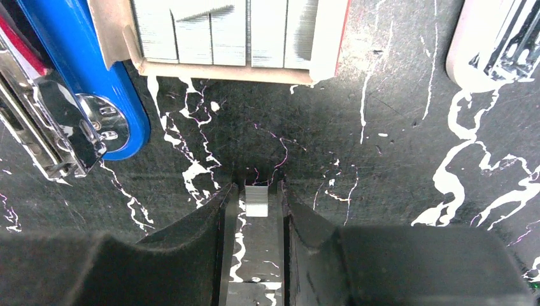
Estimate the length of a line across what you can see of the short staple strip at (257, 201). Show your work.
True size: about 1.3 cm
Edge pixels: (245, 201), (268, 201)
Size in pixels = 268 - 245 = 23 px
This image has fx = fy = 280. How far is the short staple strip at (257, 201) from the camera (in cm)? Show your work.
Depth = focal length * true size / size in pixels = 280 * 1.3 / 23 = 15.8 cm
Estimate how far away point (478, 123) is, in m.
0.129
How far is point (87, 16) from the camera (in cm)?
9.3
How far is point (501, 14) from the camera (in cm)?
9.2
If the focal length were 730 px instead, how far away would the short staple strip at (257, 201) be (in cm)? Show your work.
Depth = focal length * true size / size in pixels = 730 * 1.3 / 23 = 41.3 cm
